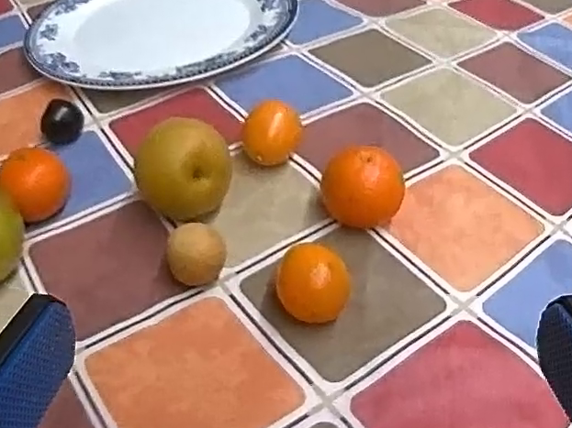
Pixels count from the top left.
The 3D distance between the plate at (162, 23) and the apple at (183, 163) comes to 22.3 cm.
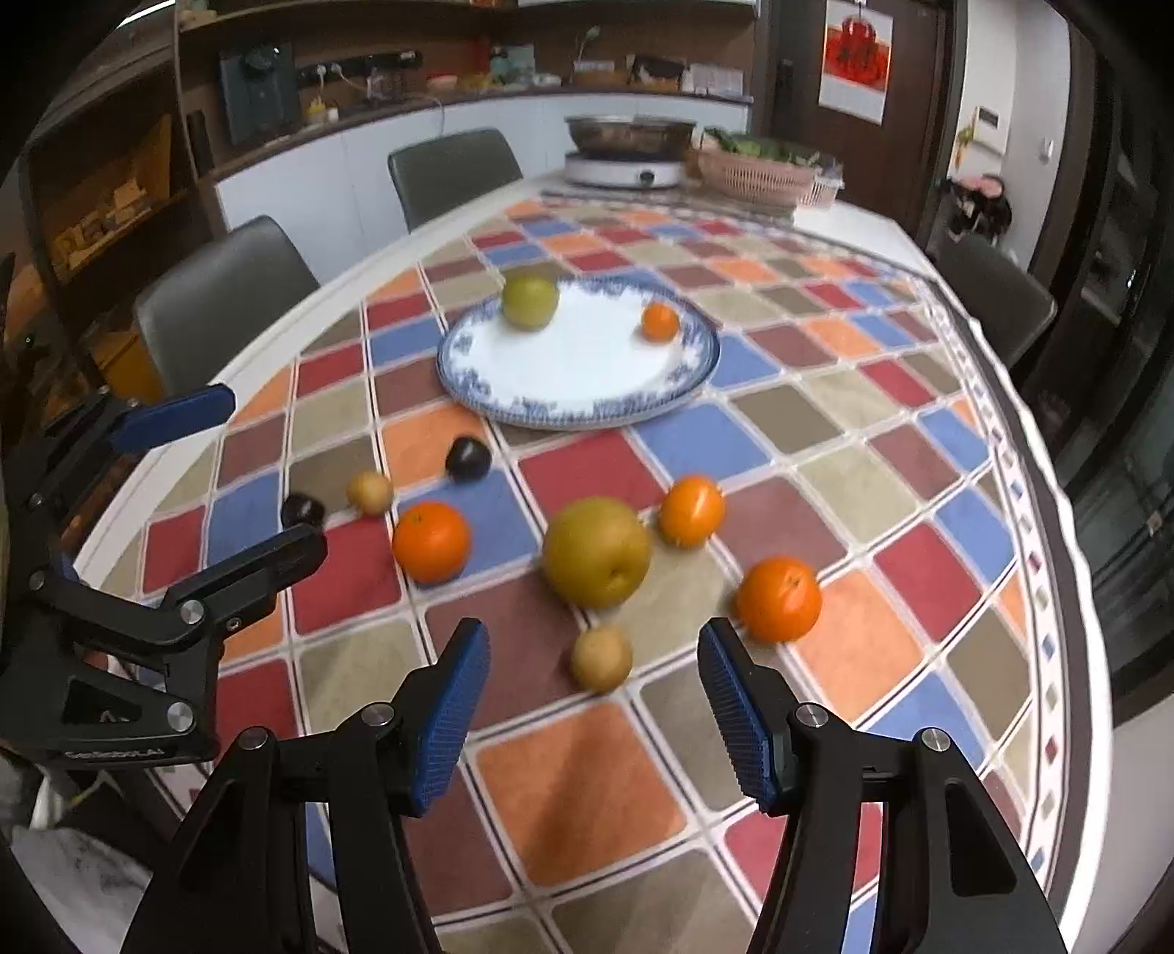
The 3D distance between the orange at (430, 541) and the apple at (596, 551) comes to 7.9 cm.
